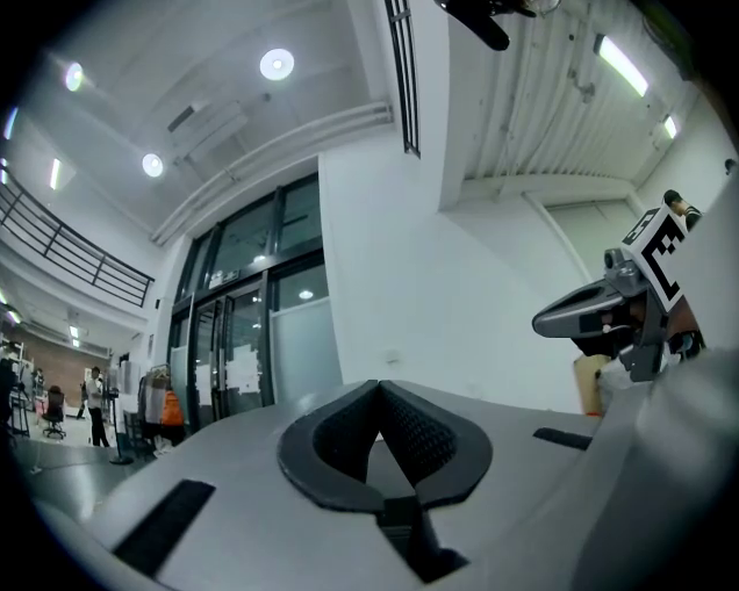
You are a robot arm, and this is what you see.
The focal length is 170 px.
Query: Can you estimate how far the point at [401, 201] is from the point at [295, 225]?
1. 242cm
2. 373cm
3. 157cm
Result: 3
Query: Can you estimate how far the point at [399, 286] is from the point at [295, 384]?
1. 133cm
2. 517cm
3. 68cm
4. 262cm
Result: 1
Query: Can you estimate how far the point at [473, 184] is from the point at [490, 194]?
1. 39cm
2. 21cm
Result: 2
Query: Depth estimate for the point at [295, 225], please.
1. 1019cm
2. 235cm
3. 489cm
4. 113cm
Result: 2
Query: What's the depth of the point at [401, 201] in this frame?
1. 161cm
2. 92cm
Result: 1
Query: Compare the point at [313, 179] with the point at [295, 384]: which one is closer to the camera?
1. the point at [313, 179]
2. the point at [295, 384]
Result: 2
